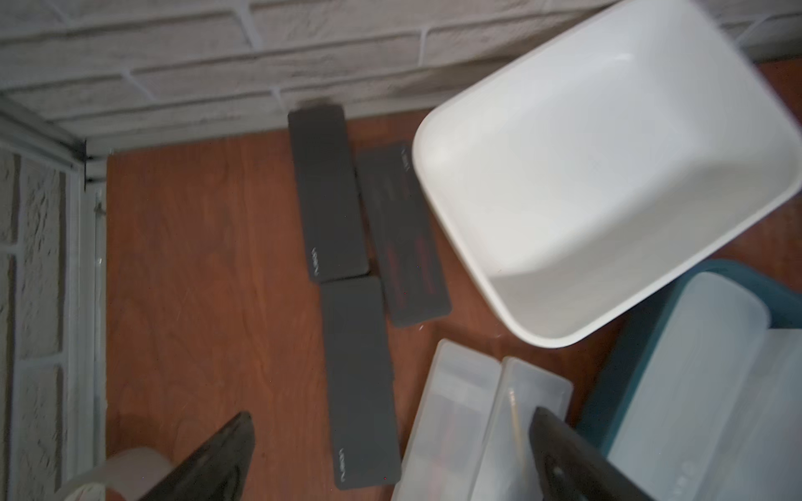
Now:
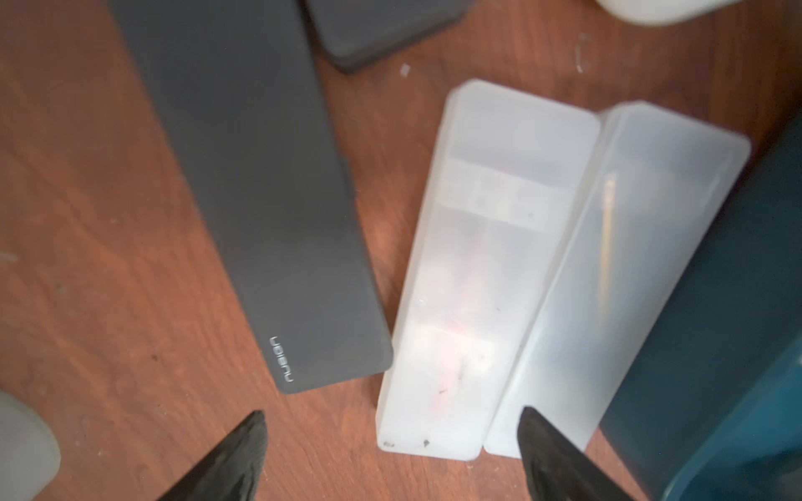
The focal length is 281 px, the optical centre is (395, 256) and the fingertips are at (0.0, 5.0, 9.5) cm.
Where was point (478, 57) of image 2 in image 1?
[452, 326]
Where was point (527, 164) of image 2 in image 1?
[471, 377]
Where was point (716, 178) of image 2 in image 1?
[560, 398]
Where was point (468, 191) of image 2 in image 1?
[445, 387]
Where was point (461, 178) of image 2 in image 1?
[442, 380]
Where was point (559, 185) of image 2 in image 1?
[487, 389]
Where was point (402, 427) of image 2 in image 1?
out of view
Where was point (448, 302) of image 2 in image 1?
[434, 446]
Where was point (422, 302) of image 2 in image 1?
[420, 444]
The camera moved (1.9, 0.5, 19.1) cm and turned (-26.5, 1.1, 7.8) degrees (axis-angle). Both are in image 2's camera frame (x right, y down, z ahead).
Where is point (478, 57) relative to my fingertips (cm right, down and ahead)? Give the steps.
In image 1: (452, 326)
Lens distortion: small, but non-square pixels can throw off triangulation
Depth ≈ 14.0 cm
Right of the camera ≈ 4.2 cm
Down from the camera ≈ -9.3 cm
From the fingertips = (right, down, depth) - fingertips = (4.2, -9.3, 14.0) - (0.0, 5.0, 9.5) = (4.2, -14.3, 4.5) cm
Is that point where the fingertips would close? no
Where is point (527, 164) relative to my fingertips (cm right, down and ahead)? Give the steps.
In image 1: (471, 377)
Lens distortion: small, but non-square pixels can throw off triangulation
Depth ≈ 14.0 cm
Right of the camera ≈ 6.6 cm
Down from the camera ≈ -4.3 cm
From the fingertips = (right, down, depth) - fingertips = (6.6, -4.3, 14.0) - (0.0, 5.0, 9.5) = (6.6, -9.3, 4.5) cm
Is that point where the fingertips would close? no
